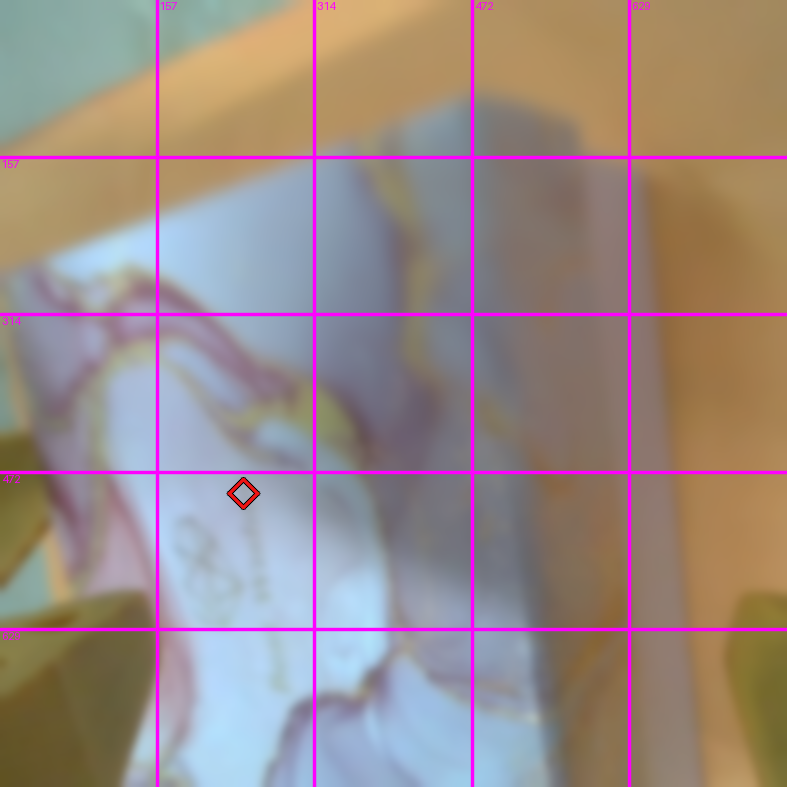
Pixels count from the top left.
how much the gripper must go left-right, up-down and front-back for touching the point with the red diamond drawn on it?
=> 3.8 cm to the left, 0.4 cm up and 3.0 cm forward, gripper frame.
